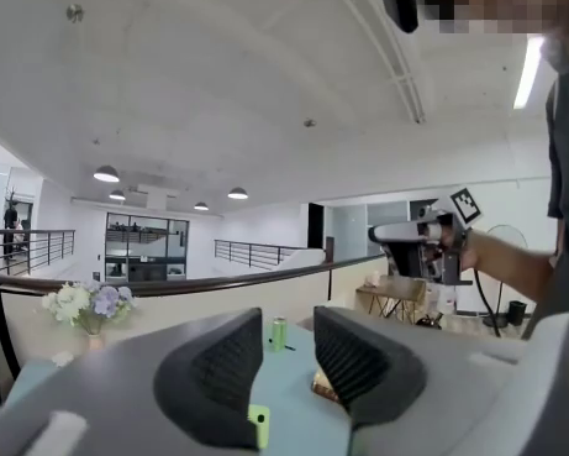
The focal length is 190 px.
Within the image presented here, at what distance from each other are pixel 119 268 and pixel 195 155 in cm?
489.7

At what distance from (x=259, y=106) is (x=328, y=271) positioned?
9.704 feet

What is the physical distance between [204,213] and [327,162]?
17.549ft

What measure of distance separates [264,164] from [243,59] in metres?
3.110

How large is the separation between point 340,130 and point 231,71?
245.0cm

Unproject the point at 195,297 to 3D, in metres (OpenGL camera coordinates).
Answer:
(-0.369, -0.293, -0.711)

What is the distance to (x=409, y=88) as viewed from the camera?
6.473 ft

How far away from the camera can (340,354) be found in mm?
83

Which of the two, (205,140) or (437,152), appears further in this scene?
(205,140)

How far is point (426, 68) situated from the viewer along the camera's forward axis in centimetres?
155.3

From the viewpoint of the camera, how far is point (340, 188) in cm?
385.1

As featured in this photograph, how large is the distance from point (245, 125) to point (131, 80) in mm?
2174

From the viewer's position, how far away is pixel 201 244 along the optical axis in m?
7.001

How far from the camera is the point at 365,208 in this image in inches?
205.33

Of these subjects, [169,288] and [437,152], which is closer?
[169,288]

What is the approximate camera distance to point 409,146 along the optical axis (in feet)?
9.567

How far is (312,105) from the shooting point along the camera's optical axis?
286.2cm

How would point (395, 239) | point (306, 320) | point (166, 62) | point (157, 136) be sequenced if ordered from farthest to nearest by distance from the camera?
point (157, 136), point (166, 62), point (306, 320), point (395, 239)

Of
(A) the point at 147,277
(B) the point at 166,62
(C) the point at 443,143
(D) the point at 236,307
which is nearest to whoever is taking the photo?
(D) the point at 236,307

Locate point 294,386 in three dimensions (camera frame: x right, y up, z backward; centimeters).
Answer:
(3.4, -52.4, -51.4)

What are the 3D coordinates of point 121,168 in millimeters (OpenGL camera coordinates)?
(-4642, 1632, -4095)

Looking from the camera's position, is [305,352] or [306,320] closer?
[305,352]

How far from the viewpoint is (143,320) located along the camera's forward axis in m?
0.555
